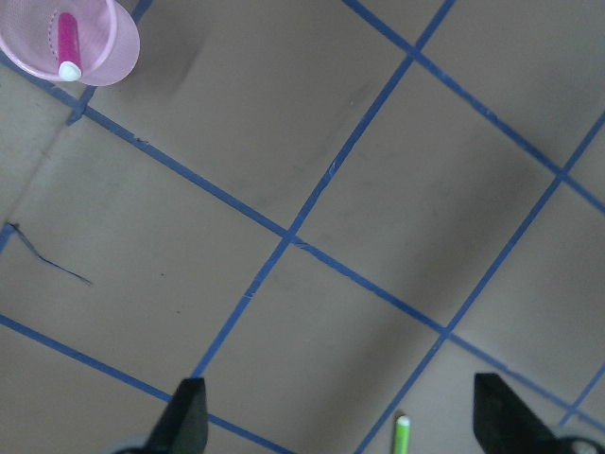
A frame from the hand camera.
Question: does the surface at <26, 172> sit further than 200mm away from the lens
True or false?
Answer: true

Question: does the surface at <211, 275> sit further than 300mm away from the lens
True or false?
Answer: true

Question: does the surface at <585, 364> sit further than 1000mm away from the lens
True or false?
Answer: false

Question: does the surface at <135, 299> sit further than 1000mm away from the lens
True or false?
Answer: false

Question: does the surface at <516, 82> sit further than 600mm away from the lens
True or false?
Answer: false

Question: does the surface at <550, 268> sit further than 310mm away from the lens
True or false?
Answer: true

